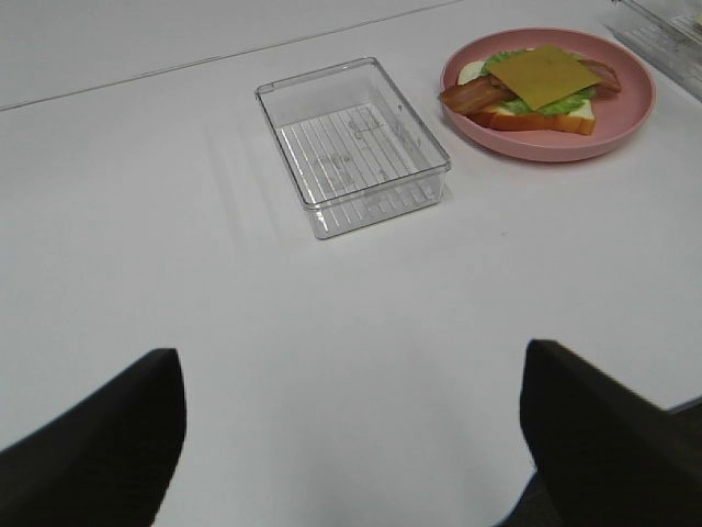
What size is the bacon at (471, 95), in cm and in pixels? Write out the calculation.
Physical size: about 5.9 cm
Opposite edges: (446, 105), (503, 84)
Size in pixels = sqrt((503 - 446)^2 + (105 - 84)^2) = 61 px
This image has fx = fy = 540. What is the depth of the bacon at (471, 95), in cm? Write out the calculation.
Distance from the camera = focal length * physical size / size in pixels = 540 * 5.9 / 61 = 52.2 cm
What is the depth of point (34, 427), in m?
0.377
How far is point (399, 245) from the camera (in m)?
0.466
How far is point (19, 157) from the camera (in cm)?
58.0
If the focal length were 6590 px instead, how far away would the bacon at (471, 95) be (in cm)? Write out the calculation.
Distance from the camera = focal length * physical size / size in pixels = 6590 * 5.9 / 61 = 637.4 cm
